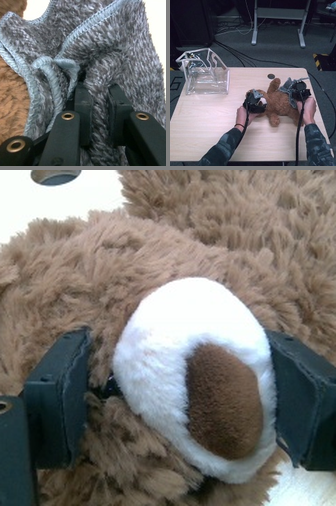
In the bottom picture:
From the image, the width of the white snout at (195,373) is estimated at 1.8 inches.
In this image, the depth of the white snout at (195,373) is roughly 2.7 inches.
